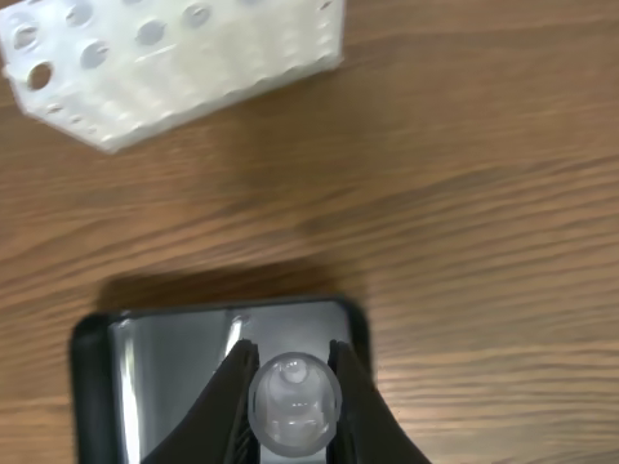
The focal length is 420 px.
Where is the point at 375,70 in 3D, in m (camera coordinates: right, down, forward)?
(0.047, -0.114, 0.301)

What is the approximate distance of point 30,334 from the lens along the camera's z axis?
0.29 m

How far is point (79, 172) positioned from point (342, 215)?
19.3 cm

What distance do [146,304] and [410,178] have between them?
20.4 centimetres

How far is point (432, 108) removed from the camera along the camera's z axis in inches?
11.71

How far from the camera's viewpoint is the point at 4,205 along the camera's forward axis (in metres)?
0.30

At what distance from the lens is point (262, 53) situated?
0.831 ft

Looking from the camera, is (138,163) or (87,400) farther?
(138,163)

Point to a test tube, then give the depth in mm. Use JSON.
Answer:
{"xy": [295, 402], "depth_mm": 74}

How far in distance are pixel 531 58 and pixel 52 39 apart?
301 mm

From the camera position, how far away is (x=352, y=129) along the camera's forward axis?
0.30m

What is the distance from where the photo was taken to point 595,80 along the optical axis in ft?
0.97

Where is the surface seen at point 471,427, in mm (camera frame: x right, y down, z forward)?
(107, 130, 282)

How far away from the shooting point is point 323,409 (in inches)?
2.84

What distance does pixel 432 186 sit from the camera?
0.29 meters

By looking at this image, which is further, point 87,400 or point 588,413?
point 588,413

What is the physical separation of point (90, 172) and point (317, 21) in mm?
191

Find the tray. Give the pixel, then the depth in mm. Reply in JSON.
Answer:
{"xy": [89, 386], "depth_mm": 262}
